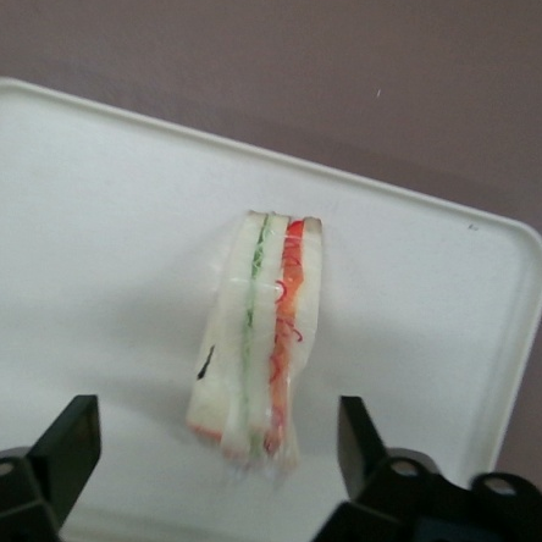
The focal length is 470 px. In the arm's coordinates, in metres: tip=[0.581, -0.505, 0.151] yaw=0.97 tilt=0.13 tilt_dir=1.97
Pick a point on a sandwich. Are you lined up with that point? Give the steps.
Sandwich: at (260, 339)
Where the gripper would land: (221, 339)
Gap right in the image ≈ 0.022 m
Gap up in the image ≈ 0.000 m
Image right, in the arm's axes = (cos(yaw), sin(yaw)) = (cos(0.97), sin(0.97)) = (0.565, 0.825)
Image up, in the arm's axes = (-sin(yaw), cos(yaw)) = (-0.825, 0.565)
Move = gap right * image right + gap up * image up = 0.022 * (0.565, 0.825) + 0.000 * (-0.825, 0.565) = (0.012, 0.018) m
New position = tip + move = (0.581, -0.505) + (0.012, 0.018) = (0.593, -0.487) m
Length of the move = sqrt(0.012^2 + 0.018^2) = 0.022 m
Lined up (within 0.02 m)? 0.022 >= 0.02, so no
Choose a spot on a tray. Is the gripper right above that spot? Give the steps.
Tray: at (48, 275)
Where the gripper would land: (221, 339)
Gap right in the image ≈ -0.105 m
Gap up in the image ≈ 0.035 m
Image right, in the arm's axes = (cos(yaw), sin(yaw)) = (cos(0.97), sin(0.97)) = (0.565, 0.825)
Image up, in the arm's axes = (-sin(yaw), cos(yaw)) = (-0.825, 0.565)
Move = gap right * image right + gap up * image up = -0.105 * (0.565, 0.825) + 0.035 * (-0.825, 0.565) = (-0.088, -0.067) m
New position = tip + move = (0.581, -0.505) + (-0.088, -0.067) = (0.493, -0.572) m
Length of the move = sqrt((-0.088)^2 + (-0.067)^2) = 0.111 m
Lined up (within 0.02 m)? 0.111 >= 0.02, so no
